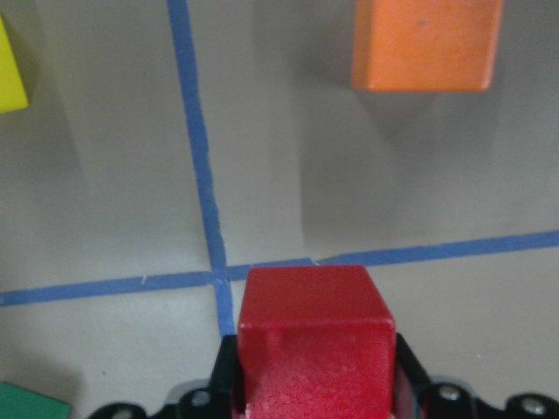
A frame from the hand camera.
the depth at the point at x=272, y=14, in centimeters? Answer: Approx. 19.8 centimetres
Where in the image do you see a red block, and how far from the camera (in centimeters)? Answer: x=314, y=335, 12.3 centimetres
how far the point at x=521, y=78 from the point at x=528, y=278
Answer in centimeters. Answer: Approx. 11.5 centimetres
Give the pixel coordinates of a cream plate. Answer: This image doesn't seem to have a cream plate in it.
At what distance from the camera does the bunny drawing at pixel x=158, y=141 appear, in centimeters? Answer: I can't tell, because I don't see any bunny drawing.
